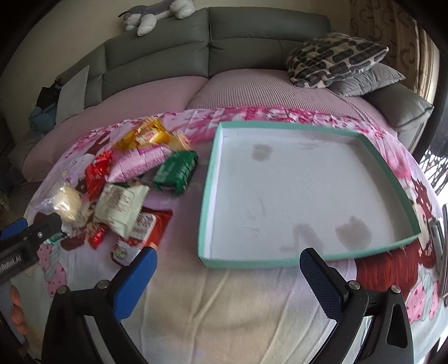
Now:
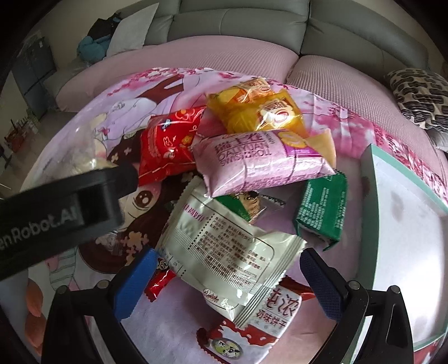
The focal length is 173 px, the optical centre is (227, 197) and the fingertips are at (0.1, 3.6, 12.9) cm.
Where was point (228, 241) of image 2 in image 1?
[116, 195]
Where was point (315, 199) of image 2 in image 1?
[164, 169]
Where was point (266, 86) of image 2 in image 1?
[149, 121]
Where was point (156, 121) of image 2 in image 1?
[91, 163]
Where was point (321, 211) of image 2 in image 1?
[167, 173]
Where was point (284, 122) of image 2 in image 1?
[151, 139]
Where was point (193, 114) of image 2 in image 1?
[107, 153]
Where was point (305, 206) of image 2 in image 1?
[158, 174]
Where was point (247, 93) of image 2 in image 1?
[137, 130]
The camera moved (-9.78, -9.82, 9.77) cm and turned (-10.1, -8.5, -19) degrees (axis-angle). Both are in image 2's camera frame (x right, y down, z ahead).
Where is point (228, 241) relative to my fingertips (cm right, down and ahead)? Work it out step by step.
Same point in image 1: (116, 195)
Lens distortion: too large to triangulate
Estimated depth ≈ 9.4 cm
Right of the camera = (x - centre x) · depth / focal length = (228 - 227) · 9.4 / 173 = 0.1 cm
Down from the camera = (y - centre y) · depth / focal length = (241 - 197) · 9.4 / 173 = 2.4 cm
Offset = (right, down, depth) - fingertips = (0.1, 2.4, 9.4) - (0.1, 3.6, 12.9) = (0.0, -1.2, -3.5) cm
If I closed now, would that point be between the fingertips? no
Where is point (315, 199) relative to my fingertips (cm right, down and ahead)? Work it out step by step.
Same point in image 1: (164, 169)
Lens distortion: too large to triangulate
Estimated depth ≈ 12.2 cm
Right of the camera ≈ 6.8 cm
Down from the camera ≈ 0.2 cm
Offset = (right, down, depth) - fingertips = (6.8, 0.2, 12.2) - (0.1, 3.6, 12.9) = (6.7, -3.4, -0.7) cm
If I closed now, would that point be between the fingertips? no
